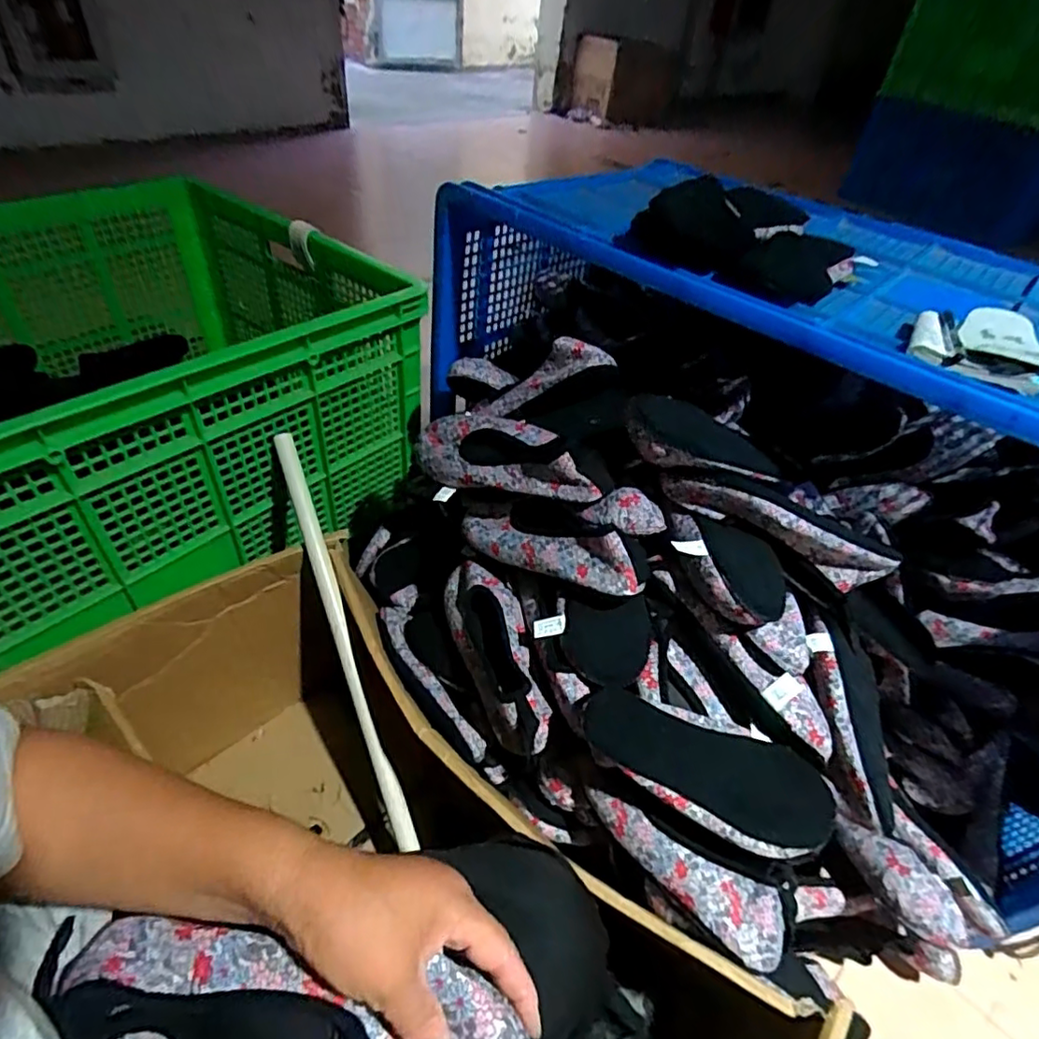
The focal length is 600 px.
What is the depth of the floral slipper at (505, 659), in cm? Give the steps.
Edge pixels: (465, 560), (531, 757)
Actual size across the view ≈ 23.3 cm
Apparent size = √((531 − 465)² + (757 − 560)²) = 208 px
Depth = focal length × actual size ÷ apparent size = 600 × 23.3 ÷ 208 = 67.2 cm
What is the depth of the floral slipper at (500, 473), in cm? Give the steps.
Edge pixels: (418, 463), (598, 486)
Actual size across the view ≈ 21.1 cm
Apparent size = √((598 − 418)² + (486 − 463)²) = 181 px
Depth = focal length × actual size ÷ apparent size = 600 × 21.1 ÷ 181 = 69.9 cm
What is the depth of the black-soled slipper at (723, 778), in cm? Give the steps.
Edge pixels: (590, 697), (833, 830)
Actual size across the view ≈ 26.9 cm
Apparent size = √((833 − 590)² + (830 − 697)²) = 277 px
Depth = focal length × actual size ÷ apparent size = 600 × 26.9 ÷ 277 = 58.3 cm
